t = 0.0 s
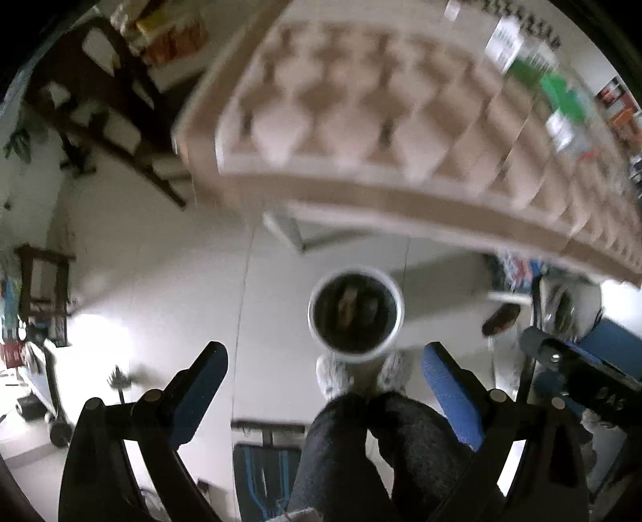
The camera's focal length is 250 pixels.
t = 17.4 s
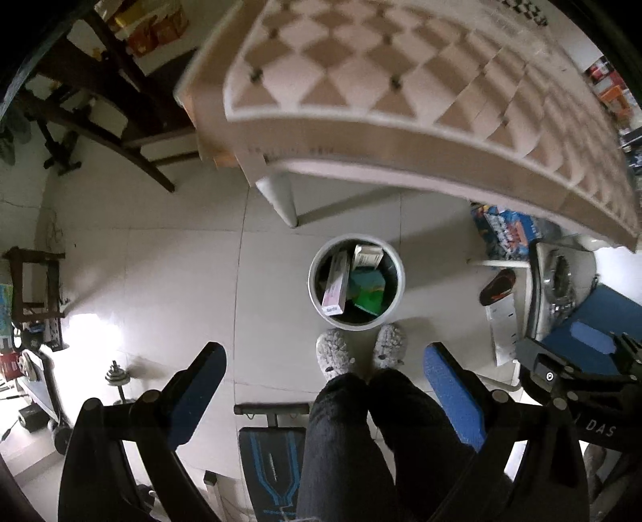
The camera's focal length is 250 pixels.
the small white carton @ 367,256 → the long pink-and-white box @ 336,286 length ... 11.3cm
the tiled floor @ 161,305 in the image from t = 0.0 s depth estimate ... 86.9cm
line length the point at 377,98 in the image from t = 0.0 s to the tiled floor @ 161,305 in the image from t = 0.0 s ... 106.5cm
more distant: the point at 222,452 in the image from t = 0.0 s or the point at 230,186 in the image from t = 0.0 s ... the point at 222,452 in the image from t = 0.0 s
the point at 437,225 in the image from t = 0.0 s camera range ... 19.2cm
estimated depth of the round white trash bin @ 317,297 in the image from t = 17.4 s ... 59.7cm
